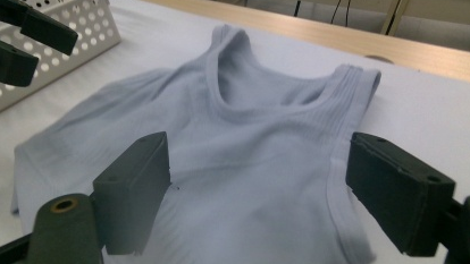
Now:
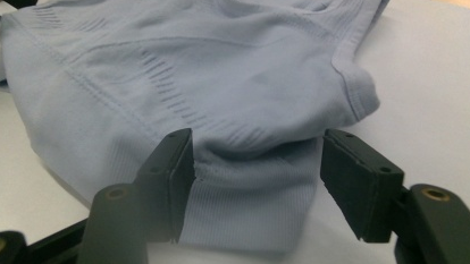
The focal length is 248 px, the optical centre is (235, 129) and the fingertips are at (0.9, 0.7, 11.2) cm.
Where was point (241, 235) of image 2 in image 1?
out of view
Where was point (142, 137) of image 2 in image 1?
out of view
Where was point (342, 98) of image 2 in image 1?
[340, 256]
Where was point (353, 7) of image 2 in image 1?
[344, 99]
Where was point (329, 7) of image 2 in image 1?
[322, 97]
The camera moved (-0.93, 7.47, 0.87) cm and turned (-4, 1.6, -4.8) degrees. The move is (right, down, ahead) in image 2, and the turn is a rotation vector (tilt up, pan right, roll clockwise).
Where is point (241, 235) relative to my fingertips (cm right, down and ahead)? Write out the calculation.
Same point in image 1: out of view, so can't triangulate
Depth ≈ 10.7 cm
Right of the camera = (x - centre x) × depth / focal length = (241 - 235) × 10.7 / 248 = 0.3 cm
Down from the camera = (y - centre y) × depth / focal length = (235 - 129) × 10.7 / 248 = 4.6 cm
Offset = (right, down, depth) - fingertips = (0.3, 4.6, 10.7) - (0.9, 0.7, 11.2) = (-0.6, 3.9, -0.5) cm
Between the fingers? no
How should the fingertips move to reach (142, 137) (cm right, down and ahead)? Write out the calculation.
Same point in image 1: out of view, so can't triangulate
Depth ≈ 10.3 cm
Right of the camera = (x - centre x) × depth / focal length = (142 - 235) × 10.3 / 248 = -3.9 cm
Down from the camera = (y - centre y) × depth / focal length = (137 - 129) × 10.3 / 248 = 0.3 cm
Offset = (right, down, depth) - fingertips = (-3.9, 0.3, 10.3) - (0.9, 0.7, 11.2) = (-4.8, -0.4, -0.9) cm
Between the fingers? maybe
